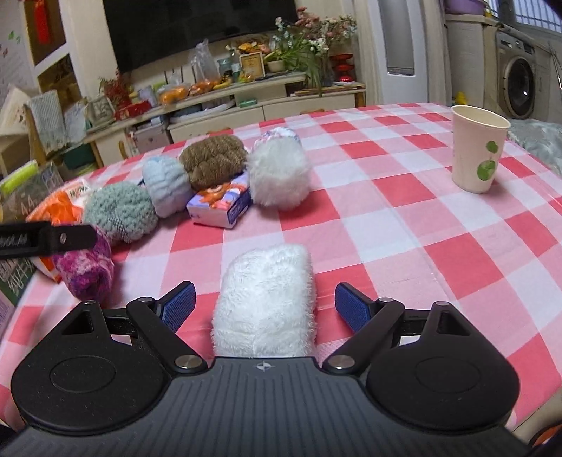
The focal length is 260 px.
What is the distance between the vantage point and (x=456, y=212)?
19.7cm

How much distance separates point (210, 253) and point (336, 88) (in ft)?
4.17

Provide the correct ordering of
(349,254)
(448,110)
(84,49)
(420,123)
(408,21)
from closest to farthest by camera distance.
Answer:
(349,254) → (420,123) → (448,110) → (408,21) → (84,49)

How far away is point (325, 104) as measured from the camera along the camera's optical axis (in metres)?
1.22

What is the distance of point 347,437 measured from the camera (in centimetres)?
3.7

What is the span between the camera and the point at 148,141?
4.162ft

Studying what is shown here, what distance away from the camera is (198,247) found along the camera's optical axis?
0.23 meters

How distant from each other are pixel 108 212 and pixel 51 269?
97 millimetres

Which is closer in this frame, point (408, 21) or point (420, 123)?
point (420, 123)

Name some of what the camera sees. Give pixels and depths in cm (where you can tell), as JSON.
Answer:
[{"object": "small tissue pack", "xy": [223, 205], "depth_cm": 22.7}, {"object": "red-checked tablecloth", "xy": [421, 217], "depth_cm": 20.1}, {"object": "paper cup", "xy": [477, 152], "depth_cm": 18.0}, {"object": "white fluffy roll", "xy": [265, 298]}, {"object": "white pompom roll", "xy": [279, 175], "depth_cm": 21.0}]

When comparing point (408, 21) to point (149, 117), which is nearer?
point (408, 21)

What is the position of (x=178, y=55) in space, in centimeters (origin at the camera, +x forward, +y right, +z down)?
(124.6, -51.2, -98.7)

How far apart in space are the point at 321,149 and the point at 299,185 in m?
0.15

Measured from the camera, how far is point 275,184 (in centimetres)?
21.3

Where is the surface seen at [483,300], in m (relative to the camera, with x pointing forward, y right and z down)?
(0.124, 0.141, 0.049)

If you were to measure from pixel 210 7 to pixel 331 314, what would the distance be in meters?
1.58

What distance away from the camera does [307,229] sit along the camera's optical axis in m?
0.22

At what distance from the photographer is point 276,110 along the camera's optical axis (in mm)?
1233
